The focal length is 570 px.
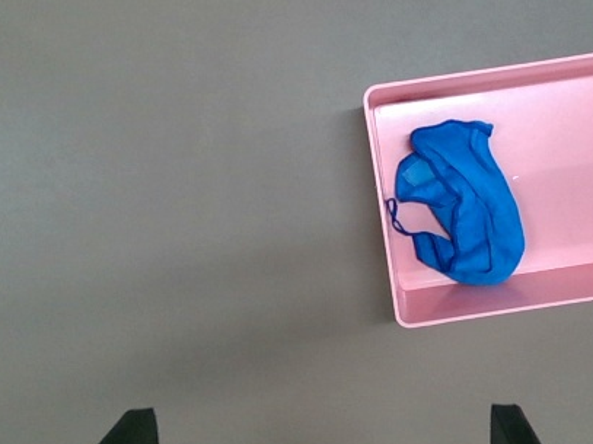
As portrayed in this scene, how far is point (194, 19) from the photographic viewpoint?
63.7cm

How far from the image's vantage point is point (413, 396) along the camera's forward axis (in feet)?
2.198

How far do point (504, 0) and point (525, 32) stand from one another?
0.137 ft

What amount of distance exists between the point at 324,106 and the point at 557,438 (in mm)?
487

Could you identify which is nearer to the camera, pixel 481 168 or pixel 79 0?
pixel 481 168

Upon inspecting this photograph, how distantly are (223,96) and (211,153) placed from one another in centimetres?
6.5

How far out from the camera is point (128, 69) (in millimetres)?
654

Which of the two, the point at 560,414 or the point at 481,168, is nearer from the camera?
the point at 481,168

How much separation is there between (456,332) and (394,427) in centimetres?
14.0

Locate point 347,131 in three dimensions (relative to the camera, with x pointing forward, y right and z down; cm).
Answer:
(63.4, 5.8, -10.2)

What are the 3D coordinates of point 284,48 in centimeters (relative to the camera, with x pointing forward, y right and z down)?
(62.9, -1.2, -19.3)

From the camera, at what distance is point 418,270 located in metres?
0.647

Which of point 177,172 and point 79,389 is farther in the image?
point 79,389

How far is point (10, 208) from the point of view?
0.695m

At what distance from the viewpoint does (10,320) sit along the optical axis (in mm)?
716

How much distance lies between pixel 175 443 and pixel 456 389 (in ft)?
1.147

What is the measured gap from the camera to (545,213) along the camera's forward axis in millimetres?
617

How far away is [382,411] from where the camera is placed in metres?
0.677

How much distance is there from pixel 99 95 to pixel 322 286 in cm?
33.4

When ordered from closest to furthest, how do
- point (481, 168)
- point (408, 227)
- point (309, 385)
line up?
point (481, 168) < point (408, 227) < point (309, 385)

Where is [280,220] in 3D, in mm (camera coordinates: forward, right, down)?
(658, -17, -2)

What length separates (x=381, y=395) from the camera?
0.675 metres

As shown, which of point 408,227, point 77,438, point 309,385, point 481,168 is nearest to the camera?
point 481,168
